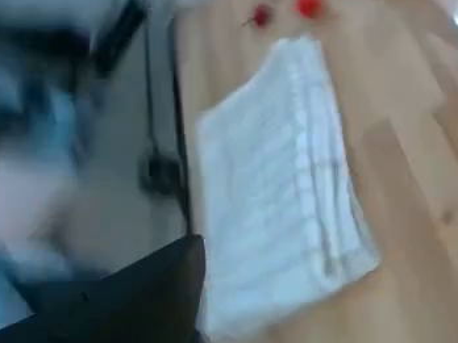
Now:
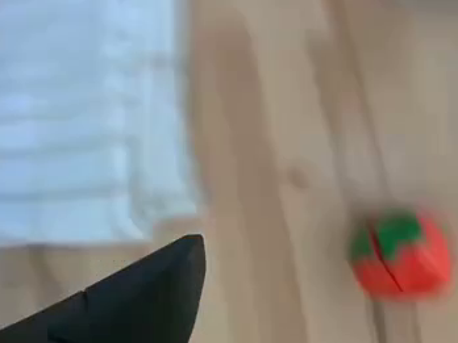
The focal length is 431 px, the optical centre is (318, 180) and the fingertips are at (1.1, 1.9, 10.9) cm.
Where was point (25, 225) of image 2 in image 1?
[262, 299]
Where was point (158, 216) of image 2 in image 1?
[345, 270]
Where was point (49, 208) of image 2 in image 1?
[274, 282]
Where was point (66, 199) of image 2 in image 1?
[284, 272]
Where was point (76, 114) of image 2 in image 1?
[285, 213]
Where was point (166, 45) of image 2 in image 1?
[339, 152]
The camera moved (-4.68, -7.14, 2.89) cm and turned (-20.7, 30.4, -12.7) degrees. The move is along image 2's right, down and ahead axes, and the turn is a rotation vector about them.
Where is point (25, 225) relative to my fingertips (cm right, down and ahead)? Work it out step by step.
Match in image 1: (262, 299)
Lens distortion: small
Without the rotation = (262, 299) rotated by (20.7, -30.4, 12.7) degrees = (-25, 98)
Shift in y = 98 − 225 = -127 px
Pixels from centre = 98 − 180 = -82 px
Depth = (focal length × move down − pixels from centre × move ahead) ÷ shift = (431 × (-7.14) − (-82) × 2.89) ÷ (-127) = (-3077.34 − (-236.98)) ÷ (-127) = -2840.36 ÷ (-127) = 22.4 cm
Right of the camera ≈ -15.4 cm
Down from the camera ≈ 2.4 cm
From the fingertips = (right, down, depth) − fingertips = (-15.4, 2.4, 22.4) − (1.1, 1.9, 10.9) = (-16.5, 0.5, 11.5) cm
Between the fingers? no
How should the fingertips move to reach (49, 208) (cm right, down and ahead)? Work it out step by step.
Match in image 1: (274, 282)
Lens distortion: small
Without the rotation = (274, 282) rotated by (20.7, -30.4, 12.7) degrees = (-4, 81)
Shift in y = 81 − 208 = -127 px
Pixels from centre = 81 − 180 = -99 px
Depth = (focal length × move down − pixels from centre × move ahead) ÷ shift = (431 × (-7.14) − (-99) × 2.89) ÷ (-127) = (-3077.34 − (-286.11)) ÷ (-127) = -2791.23 ÷ (-127) = 22.0 cm
Right of the camera ≈ -13.9 cm
Down from the camera ≈ 1.5 cm
From the fingertips = (right, down, depth) − fingertips = (-13.9, 1.5, 22.0) − (1.1, 1.9, 10.9) = (-15.0, -0.4, 11.1) cm
Between the fingers? no
